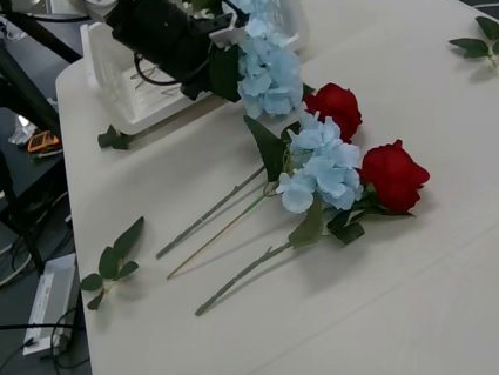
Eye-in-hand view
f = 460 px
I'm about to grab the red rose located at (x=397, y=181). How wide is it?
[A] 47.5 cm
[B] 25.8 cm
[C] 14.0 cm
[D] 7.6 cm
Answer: [D]
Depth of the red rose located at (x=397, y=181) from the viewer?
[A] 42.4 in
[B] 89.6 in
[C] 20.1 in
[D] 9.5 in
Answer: [C]
